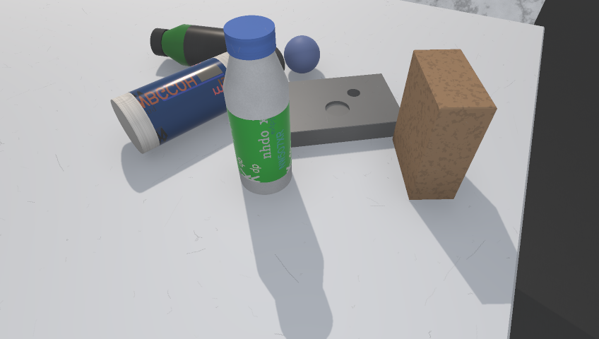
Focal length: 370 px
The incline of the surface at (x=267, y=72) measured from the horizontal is 71°.
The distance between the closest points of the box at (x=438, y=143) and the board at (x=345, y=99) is 0.4cm.
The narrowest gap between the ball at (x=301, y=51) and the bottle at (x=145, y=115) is 1.3cm.
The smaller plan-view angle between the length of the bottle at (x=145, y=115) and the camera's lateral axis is 41°.
